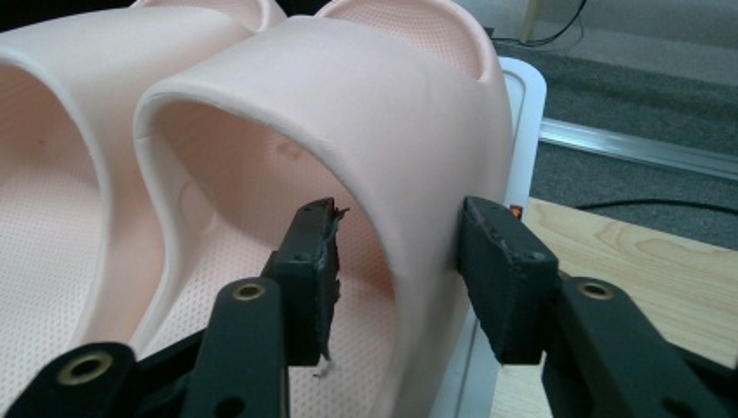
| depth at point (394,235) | 8 cm |
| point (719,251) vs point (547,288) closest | Point (547,288) |
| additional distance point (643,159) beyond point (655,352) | 101 cm |
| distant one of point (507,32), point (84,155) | Point (507,32) |
